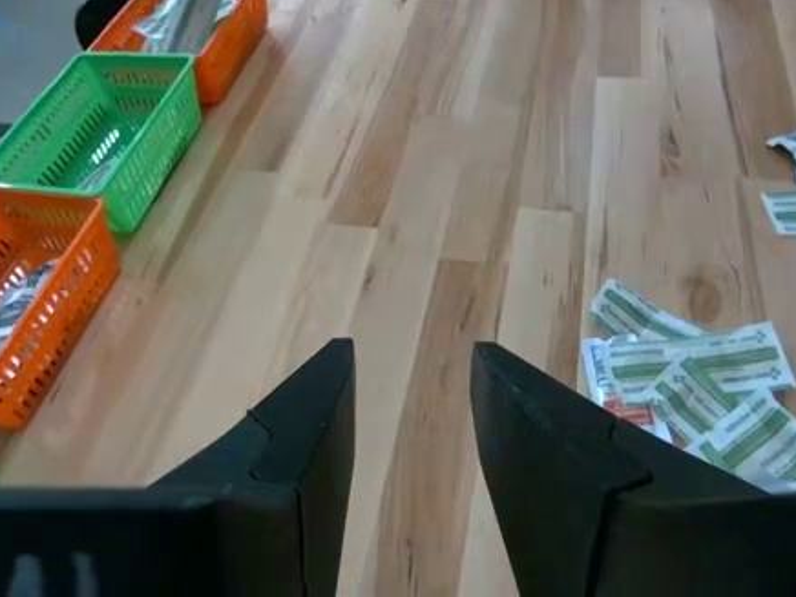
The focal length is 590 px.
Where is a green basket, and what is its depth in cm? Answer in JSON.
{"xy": [92, 130], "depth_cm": 49.0}
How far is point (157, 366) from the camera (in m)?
0.357
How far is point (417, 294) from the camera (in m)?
0.360
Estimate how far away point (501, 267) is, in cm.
36.2
